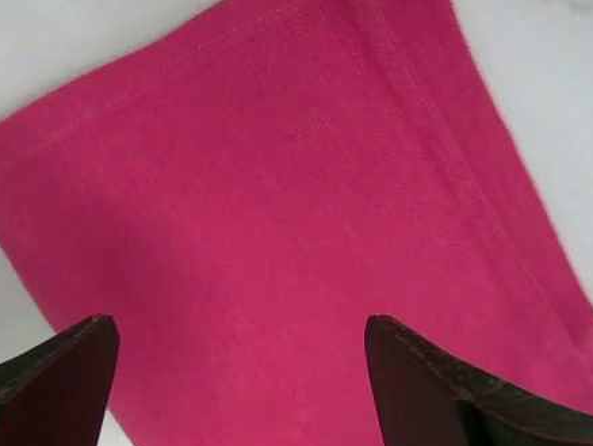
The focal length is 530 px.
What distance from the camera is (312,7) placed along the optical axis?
0.846 feet

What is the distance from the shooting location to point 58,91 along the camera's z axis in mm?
230

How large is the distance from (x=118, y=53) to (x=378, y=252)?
0.152 m

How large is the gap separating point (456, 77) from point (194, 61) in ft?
0.422

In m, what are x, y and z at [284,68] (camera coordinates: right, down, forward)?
(-0.006, -0.071, 0.254)

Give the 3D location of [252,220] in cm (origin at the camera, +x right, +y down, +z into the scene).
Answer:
(-2.1, -0.1, 24.7)

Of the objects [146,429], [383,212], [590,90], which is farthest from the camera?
[590,90]

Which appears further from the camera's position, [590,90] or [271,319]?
[590,90]

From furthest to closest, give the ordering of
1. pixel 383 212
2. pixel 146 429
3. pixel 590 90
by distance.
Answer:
pixel 590 90
pixel 383 212
pixel 146 429

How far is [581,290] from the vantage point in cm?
28.3

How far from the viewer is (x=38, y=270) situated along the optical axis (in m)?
0.225

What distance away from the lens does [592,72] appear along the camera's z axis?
0.969 ft

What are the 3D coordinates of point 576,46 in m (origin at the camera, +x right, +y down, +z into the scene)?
(0.145, -0.091, 0.294)

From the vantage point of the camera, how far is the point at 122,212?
0.765 feet

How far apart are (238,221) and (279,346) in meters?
0.062

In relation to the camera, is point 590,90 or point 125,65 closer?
point 125,65

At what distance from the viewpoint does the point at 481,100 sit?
0.904ft

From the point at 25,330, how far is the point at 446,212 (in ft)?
0.676

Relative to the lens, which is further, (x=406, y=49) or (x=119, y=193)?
(x=406, y=49)

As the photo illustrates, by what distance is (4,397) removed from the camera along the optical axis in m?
0.082

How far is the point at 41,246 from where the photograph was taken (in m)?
0.226

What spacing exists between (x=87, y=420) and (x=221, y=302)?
0.123m

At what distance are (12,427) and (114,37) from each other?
19.8 cm
